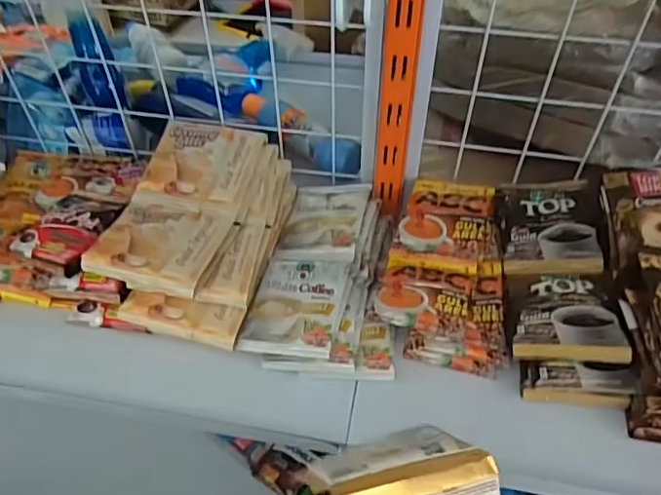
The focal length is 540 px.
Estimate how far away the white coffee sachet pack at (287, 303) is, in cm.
49.9
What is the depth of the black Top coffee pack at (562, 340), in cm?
47.0
